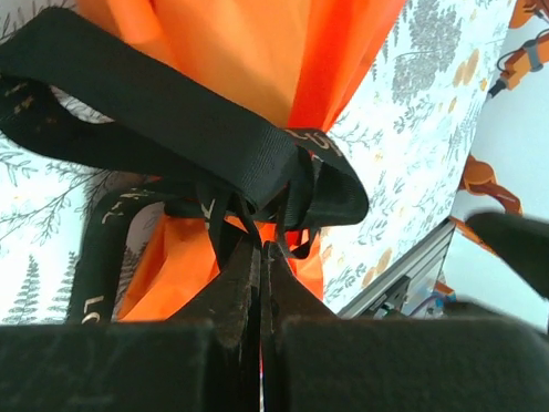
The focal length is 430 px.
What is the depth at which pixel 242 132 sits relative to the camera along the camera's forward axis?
0.430 feet

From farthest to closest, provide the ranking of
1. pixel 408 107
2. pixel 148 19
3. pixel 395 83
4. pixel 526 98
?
pixel 526 98 → pixel 408 107 → pixel 395 83 → pixel 148 19

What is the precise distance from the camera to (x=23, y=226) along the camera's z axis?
0.552 feet

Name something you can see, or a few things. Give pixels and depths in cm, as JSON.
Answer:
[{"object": "black ribbon", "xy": [162, 115], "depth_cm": 12.6}]

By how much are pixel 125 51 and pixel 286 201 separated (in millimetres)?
67

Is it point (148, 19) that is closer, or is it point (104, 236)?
point (148, 19)

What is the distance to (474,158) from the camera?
2.500 ft

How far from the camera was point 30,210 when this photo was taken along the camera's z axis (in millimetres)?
168

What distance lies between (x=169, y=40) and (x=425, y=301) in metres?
0.83

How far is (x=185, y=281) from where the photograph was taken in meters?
0.19

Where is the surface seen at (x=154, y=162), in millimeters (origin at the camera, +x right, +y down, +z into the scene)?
(-43, -16, 153)

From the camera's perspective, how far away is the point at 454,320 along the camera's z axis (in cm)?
3.5

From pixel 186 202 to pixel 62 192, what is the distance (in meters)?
0.05

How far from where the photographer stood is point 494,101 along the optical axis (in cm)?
71.7

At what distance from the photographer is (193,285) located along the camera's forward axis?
19.1 cm

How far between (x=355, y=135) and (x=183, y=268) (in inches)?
8.85

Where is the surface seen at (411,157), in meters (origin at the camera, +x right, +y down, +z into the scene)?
(0.154, -0.055, 0.493)
